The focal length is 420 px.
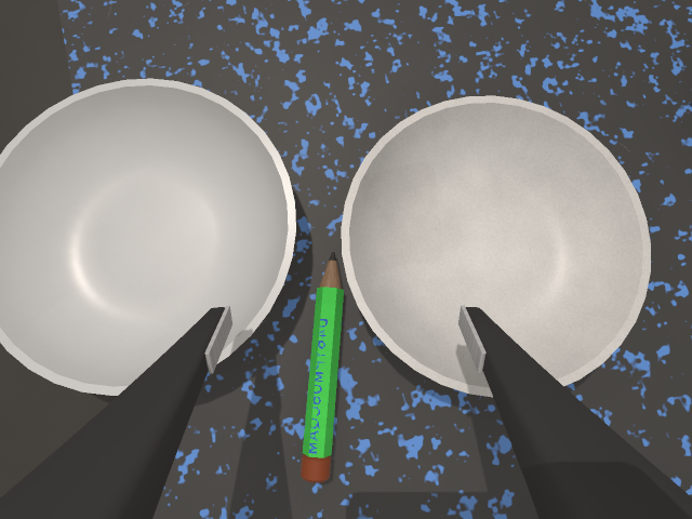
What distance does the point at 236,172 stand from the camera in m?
0.17

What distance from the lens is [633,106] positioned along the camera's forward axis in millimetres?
191

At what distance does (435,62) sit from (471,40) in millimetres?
21

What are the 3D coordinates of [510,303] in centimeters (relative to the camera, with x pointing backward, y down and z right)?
(-17.0, 1.8, 6.6)

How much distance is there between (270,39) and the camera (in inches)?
7.72

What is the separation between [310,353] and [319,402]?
0.069 feet

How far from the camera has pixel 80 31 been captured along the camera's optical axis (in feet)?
0.65

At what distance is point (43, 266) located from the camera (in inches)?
6.56

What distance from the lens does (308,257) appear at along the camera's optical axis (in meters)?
0.18

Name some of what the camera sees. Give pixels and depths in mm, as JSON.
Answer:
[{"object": "pencil", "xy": [322, 376], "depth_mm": 159}, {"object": "bowl", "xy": [495, 239], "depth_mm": 175}]

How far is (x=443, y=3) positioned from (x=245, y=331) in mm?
175

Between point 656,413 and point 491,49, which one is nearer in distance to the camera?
point 656,413

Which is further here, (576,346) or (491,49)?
(491,49)

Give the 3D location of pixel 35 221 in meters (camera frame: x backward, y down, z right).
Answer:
(-0.168, -0.015, -0.123)

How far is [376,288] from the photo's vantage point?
0.16m

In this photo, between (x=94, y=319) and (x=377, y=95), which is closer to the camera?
(x=94, y=319)

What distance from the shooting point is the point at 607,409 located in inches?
6.56

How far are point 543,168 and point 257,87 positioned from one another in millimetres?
129
